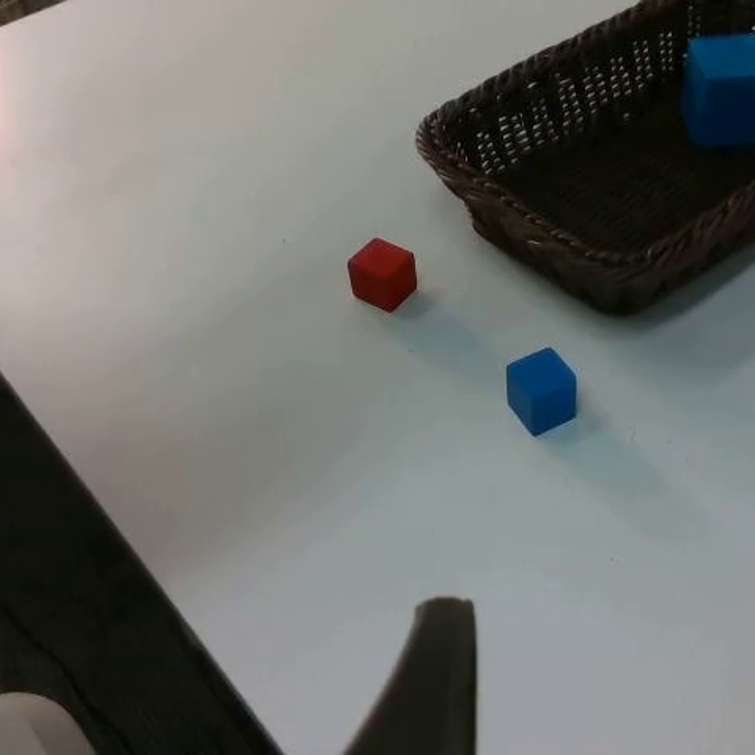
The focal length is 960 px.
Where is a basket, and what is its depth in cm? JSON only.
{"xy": [576, 169], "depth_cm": 63.7}
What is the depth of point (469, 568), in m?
0.454
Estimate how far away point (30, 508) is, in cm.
147.4
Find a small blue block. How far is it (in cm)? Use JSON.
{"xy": [540, 378], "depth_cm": 49.1}
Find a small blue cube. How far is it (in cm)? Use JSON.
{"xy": [733, 93], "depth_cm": 60.4}
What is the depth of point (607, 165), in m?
0.638
